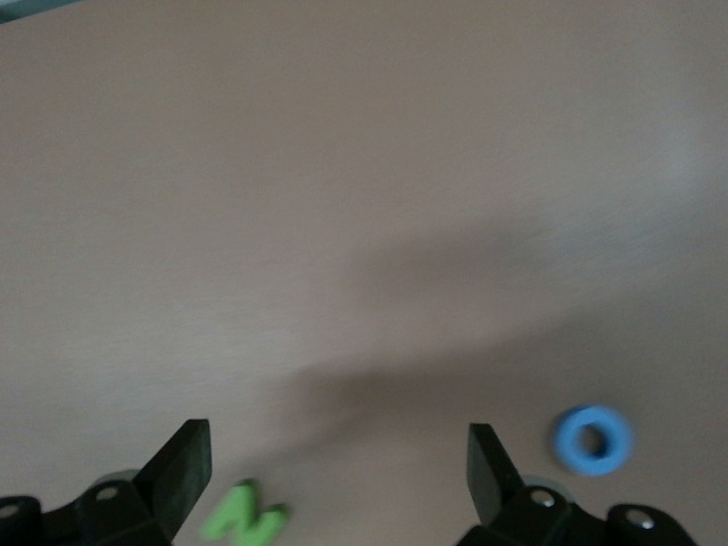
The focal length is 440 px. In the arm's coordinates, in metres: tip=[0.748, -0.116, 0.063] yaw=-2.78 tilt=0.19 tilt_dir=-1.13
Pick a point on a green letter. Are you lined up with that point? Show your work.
Green letter: at (241, 515)
Going straight down, the gripper lands at: (350, 409)
Offset right in the picture ≈ -0.057 m
Offset up in the picture ≈ -0.051 m
Picture right, in the arm's axes = (cos(yaw), sin(yaw)) = (cos(-2.78), sin(-2.78)) = (-0.935, -0.354)
Picture up, in the arm's axes = (-sin(yaw), cos(yaw)) = (0.354, -0.935)
Move = offset right * picture right + offset up * picture up = -0.057 * (-0.935, -0.354) + (-0.051) * (0.354, -0.935) = (0.035, 0.068) m
Goal = tip + move = (0.748, -0.116) + (0.035, 0.068) = (0.783, -0.048) m
Length of the move = sqrt(0.035^2 + 0.068^2) = 0.076 m
Lined up (within 0.02 m)? 0.076 >= 0.02, so no
